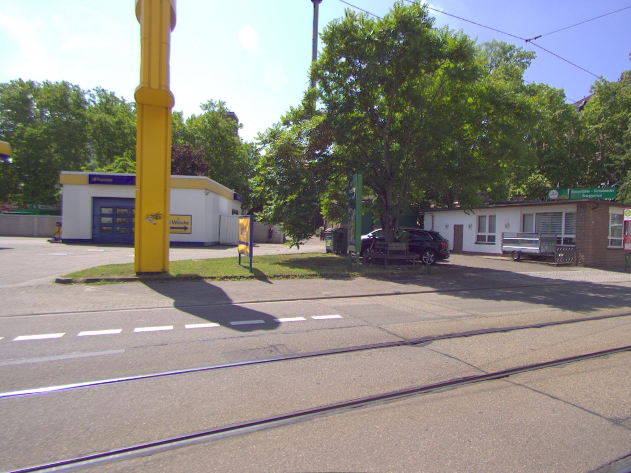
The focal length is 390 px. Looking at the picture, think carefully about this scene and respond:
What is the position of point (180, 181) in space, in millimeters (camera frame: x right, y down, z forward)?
(-8858, -3460, 26227)

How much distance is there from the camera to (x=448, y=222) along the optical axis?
94.3 ft

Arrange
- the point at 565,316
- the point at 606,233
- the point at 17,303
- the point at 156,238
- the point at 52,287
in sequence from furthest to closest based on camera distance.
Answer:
the point at 606,233 > the point at 156,238 > the point at 52,287 > the point at 17,303 > the point at 565,316

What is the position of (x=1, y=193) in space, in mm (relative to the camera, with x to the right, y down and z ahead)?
(-37371, -4959, 48629)

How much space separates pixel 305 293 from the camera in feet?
30.8

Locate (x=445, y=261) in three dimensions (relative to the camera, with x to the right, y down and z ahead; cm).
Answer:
(634, 117, 1852)

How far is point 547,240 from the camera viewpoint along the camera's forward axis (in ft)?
69.5

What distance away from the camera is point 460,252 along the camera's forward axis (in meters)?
24.5

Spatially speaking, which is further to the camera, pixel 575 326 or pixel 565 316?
pixel 565 316

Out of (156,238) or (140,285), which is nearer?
(140,285)

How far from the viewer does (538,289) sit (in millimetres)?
10684

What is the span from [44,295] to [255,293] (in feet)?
14.4

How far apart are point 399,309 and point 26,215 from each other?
4305 cm

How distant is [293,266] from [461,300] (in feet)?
18.7

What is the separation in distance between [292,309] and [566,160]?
52029mm

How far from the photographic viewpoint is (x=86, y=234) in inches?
1040

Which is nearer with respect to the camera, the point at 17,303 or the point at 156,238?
the point at 17,303

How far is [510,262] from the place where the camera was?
19.0 meters

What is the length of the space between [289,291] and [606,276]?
46.0 ft

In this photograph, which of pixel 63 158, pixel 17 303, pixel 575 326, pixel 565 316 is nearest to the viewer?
pixel 575 326

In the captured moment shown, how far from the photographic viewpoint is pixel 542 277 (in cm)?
1416

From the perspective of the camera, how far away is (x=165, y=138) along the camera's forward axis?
36.4ft

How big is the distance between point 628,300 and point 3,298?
45.9ft
